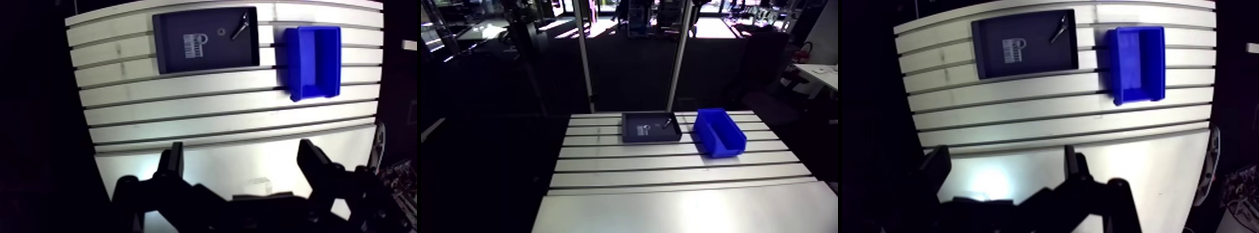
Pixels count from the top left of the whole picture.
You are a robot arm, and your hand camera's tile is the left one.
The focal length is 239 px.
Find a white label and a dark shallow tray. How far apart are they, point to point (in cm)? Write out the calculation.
White label: at (194, 45), depth: about 48.0 cm
Dark shallow tray: at (177, 29), depth: about 46.6 cm
Difference in the image plane: about 4.9 cm
Depth difference = 48.0 - 46.6 = 1.4 cm
Straight-line distance = sqrt(difference in the image plane^2 + depth difference^2) = sqrt(4.9^2 + 1.4^2) = 5.1 cm
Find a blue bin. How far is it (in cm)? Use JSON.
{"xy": [313, 52], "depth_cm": 49.2}
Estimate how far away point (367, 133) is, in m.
0.57
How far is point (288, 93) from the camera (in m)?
0.53
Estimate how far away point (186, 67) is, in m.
0.50
